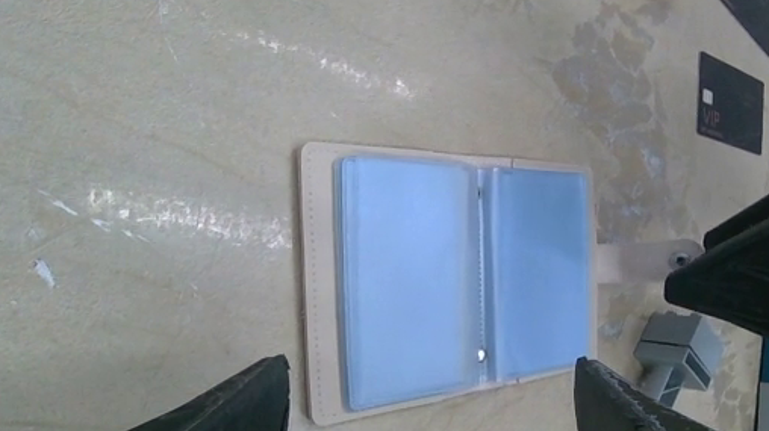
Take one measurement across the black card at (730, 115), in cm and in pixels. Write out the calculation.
Real size ≈ 5.3 cm
Endpoints: (729, 145), (732, 67)
Apparent size = √((732 - 729)² + (145 - 67)²) = 78 px
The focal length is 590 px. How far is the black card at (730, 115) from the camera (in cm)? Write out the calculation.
Depth = focal length · real size / apparent size = 590 · 5.3 / 78 = 40.1 cm
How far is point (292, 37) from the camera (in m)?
0.212
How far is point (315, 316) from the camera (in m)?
0.218
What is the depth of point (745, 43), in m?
0.408
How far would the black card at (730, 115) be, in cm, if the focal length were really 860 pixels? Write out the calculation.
Depth = focal length · real size / apparent size = 860 · 5.3 / 78 = 58.4 cm
